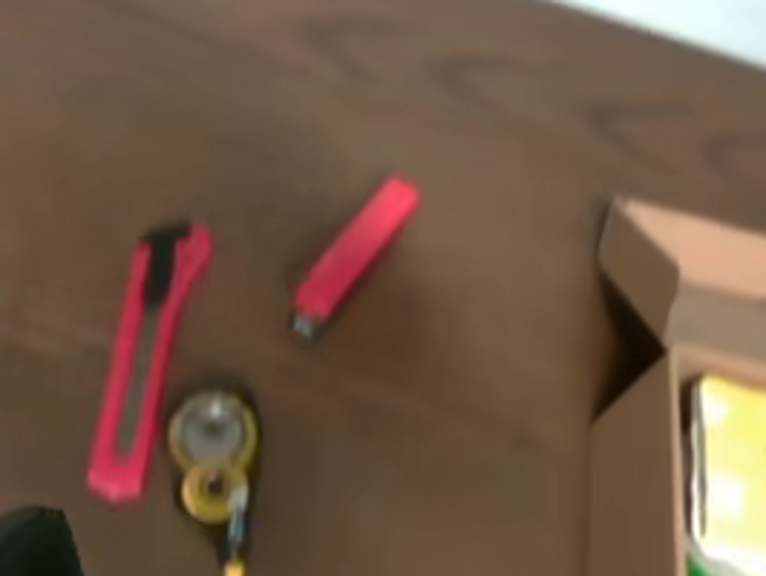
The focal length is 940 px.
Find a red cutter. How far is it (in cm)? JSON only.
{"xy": [179, 246], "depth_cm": 48.8}
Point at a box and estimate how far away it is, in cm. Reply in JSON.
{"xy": [741, 275], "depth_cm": 59.2}
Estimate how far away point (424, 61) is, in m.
0.625
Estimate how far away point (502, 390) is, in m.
0.515
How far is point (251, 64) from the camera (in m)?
0.579
